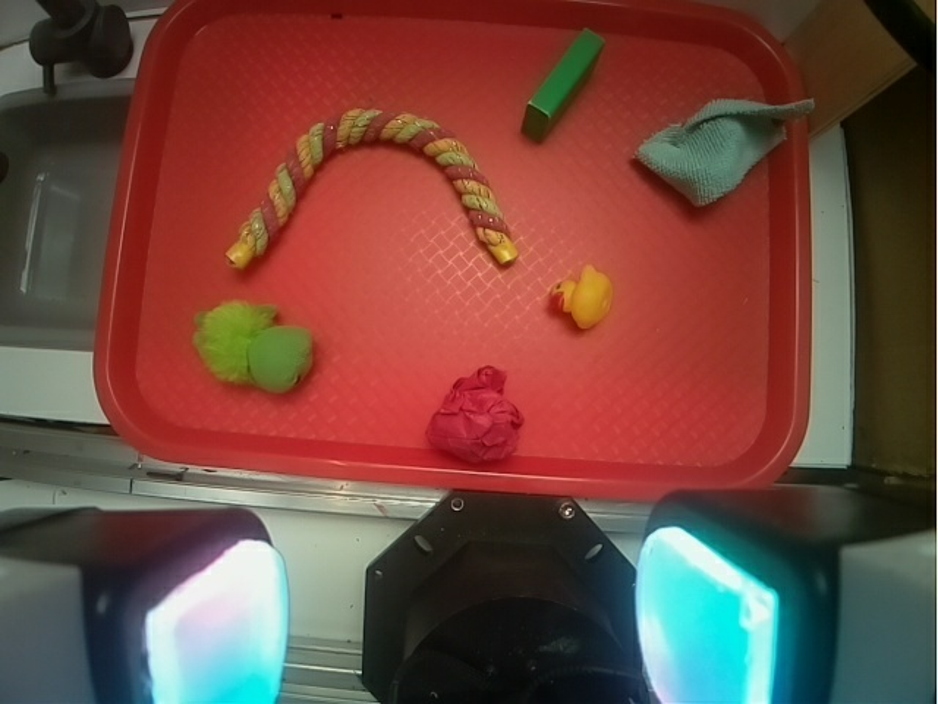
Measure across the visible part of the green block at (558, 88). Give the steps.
Real size ≈ 7.4 cm
Opposite edges: (526, 137), (596, 34)
Size in the image = √((596 − 526)² + (137 − 34)²) = 125 px
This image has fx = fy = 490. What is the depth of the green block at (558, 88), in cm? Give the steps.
Depth = focal length × real size ÷ size in the image = 490 × 7.4 ÷ 125 = 29.0 cm
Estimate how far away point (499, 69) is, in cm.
29.6
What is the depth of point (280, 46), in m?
0.299
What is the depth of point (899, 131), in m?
0.256
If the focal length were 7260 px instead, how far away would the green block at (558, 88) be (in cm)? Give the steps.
Depth = focal length × real size ÷ size in the image = 7260 × 7.4 ÷ 125 = 429.8 cm
